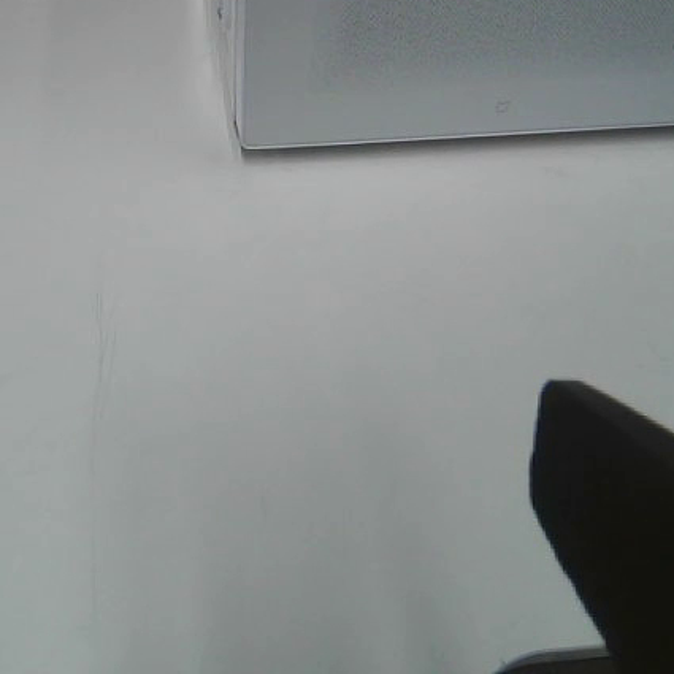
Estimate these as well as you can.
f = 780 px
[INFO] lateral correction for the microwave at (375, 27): right: 3.7 inches
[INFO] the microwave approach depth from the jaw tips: 15.1 inches
